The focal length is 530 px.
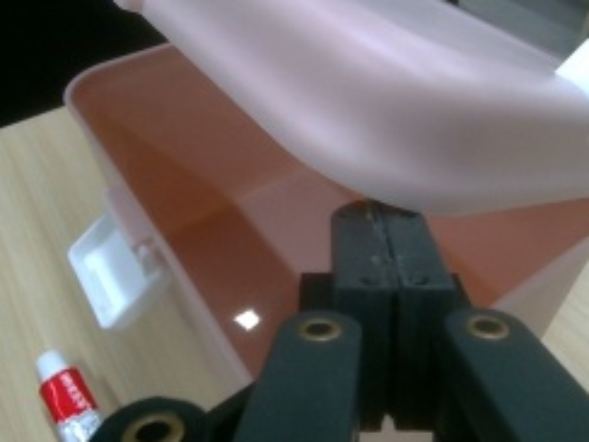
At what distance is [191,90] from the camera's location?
30.1cm

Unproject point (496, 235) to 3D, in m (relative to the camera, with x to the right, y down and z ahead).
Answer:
(0.112, 0.008, 0.284)

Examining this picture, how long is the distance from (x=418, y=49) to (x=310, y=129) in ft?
0.082

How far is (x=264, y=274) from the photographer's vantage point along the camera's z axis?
33.0 cm

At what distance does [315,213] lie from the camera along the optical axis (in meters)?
0.363

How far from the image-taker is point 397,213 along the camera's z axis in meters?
0.107

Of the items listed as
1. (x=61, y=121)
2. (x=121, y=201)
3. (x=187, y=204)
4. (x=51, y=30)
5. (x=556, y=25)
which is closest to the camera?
(x=121, y=201)

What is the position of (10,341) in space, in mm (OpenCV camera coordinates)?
(-161, 69, 310)

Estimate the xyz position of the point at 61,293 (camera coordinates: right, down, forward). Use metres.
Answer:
(-0.141, 0.044, 0.329)

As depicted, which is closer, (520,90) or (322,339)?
(322,339)

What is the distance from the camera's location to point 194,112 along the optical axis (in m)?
0.312

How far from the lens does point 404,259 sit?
8.6cm

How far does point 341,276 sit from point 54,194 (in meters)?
0.357

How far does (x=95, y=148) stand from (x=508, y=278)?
219 mm

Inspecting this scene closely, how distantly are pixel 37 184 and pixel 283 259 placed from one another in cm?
19.8

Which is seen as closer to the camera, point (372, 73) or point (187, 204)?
point (372, 73)

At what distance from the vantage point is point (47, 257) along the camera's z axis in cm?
34.9

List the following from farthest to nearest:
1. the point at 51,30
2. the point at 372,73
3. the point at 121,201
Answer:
the point at 51,30, the point at 121,201, the point at 372,73

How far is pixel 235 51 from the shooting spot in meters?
0.126

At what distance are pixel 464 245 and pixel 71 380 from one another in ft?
0.738

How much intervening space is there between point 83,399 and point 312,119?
0.220m

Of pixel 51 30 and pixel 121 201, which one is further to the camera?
pixel 51 30

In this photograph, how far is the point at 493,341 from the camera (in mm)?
66
